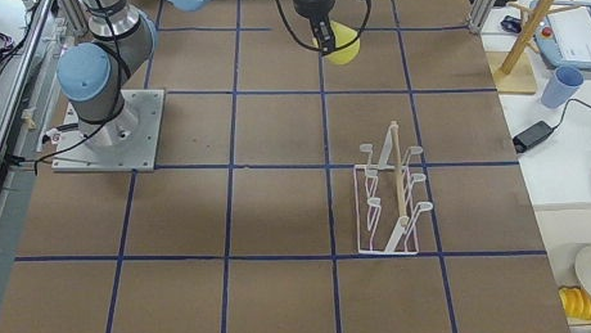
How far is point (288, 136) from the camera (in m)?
1.224
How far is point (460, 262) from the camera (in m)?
1.052
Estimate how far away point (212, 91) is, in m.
1.300
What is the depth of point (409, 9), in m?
1.459
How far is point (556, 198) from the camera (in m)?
1.217
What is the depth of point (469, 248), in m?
1.066
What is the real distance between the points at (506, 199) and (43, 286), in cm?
107.5
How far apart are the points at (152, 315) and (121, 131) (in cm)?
45.8
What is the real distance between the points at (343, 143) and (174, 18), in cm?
67.0
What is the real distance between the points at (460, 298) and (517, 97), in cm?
70.0
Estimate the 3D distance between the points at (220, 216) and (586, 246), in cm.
87.3
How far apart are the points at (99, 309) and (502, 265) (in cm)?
88.1
